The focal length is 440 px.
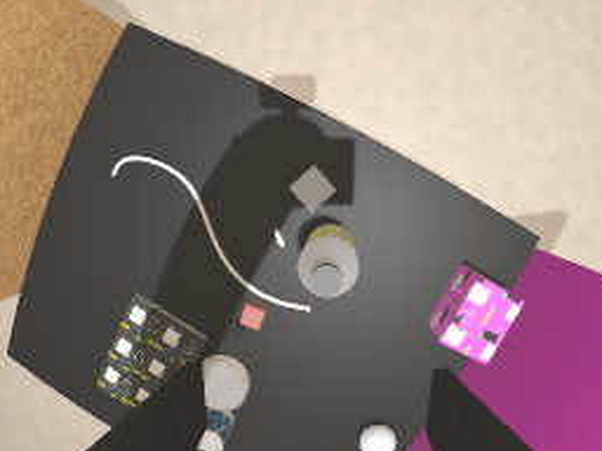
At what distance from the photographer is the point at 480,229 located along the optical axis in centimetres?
60.2

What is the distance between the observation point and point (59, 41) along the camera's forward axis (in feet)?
2.181

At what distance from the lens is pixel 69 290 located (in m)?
0.667

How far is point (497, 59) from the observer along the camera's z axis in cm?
141.1

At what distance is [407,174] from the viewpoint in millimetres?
603

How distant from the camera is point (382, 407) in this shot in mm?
643

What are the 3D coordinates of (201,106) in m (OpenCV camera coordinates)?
(-0.146, -0.172, 0.617)

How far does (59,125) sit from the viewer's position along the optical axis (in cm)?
80.2

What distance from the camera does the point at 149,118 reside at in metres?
0.625

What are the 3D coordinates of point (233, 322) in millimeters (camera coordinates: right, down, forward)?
(-98, 141, 627)
